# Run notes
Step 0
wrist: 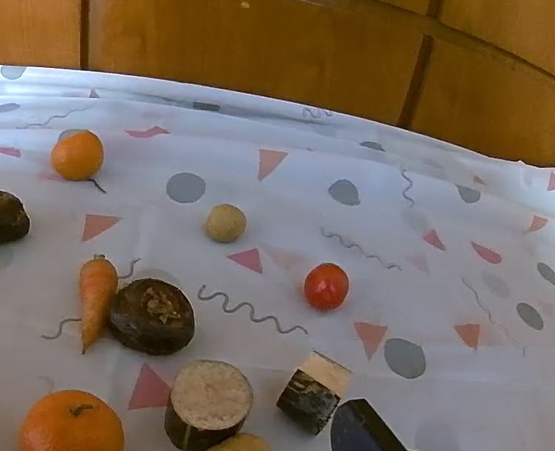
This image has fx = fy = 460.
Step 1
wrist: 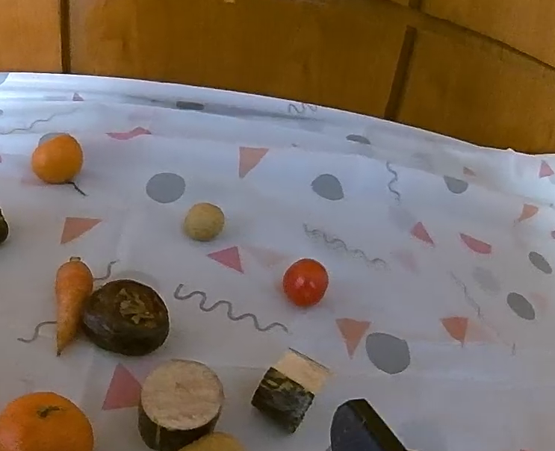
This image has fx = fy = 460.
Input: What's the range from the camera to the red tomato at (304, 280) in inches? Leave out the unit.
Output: 10.5
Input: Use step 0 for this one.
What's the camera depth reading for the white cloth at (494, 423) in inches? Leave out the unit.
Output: 9.2
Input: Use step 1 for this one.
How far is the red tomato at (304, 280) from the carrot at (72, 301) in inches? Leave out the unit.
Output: 5.1
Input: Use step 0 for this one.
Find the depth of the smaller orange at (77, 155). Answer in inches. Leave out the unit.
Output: 12.2
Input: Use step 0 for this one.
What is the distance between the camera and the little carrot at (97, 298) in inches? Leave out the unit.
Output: 8.5
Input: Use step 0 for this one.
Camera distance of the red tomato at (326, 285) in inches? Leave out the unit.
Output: 10.6
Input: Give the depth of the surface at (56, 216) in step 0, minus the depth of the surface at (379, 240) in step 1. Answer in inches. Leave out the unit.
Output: -3.0
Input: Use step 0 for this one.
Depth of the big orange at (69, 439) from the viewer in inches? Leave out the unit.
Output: 5.2
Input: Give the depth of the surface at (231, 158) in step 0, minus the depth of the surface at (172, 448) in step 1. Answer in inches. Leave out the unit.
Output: 8.1
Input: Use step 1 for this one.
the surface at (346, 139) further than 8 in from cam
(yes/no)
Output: yes
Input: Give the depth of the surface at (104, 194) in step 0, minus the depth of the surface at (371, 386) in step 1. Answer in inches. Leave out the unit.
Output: 3.2
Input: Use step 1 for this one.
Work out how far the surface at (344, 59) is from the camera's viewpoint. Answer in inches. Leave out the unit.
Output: 19.8
